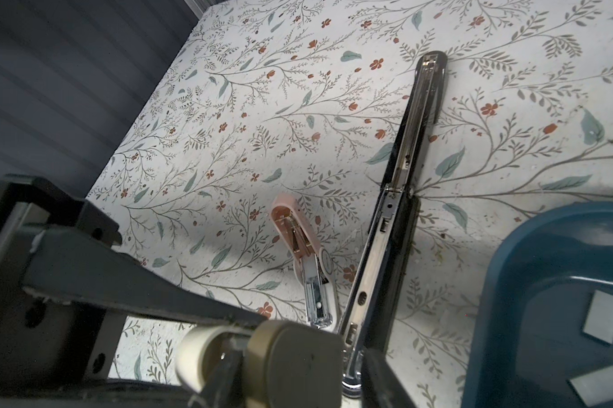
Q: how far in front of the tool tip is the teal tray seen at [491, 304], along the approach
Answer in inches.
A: 1.8
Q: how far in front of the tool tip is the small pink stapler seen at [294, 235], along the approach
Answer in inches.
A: 5.9
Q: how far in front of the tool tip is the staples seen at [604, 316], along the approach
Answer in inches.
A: 2.3
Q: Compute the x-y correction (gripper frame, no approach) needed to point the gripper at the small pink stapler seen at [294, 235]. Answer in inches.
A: left by 0.2, then down by 2.2
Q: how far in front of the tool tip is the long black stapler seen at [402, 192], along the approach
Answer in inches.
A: 6.0
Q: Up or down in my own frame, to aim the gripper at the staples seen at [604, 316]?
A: down
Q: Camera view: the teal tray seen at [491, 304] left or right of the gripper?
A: right
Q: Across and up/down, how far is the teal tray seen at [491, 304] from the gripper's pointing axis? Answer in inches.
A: right by 3.7, then down by 1.0
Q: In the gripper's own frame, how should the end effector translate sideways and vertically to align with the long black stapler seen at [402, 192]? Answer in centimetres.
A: right by 8.1, then down by 2.0
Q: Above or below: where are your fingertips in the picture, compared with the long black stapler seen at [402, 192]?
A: below
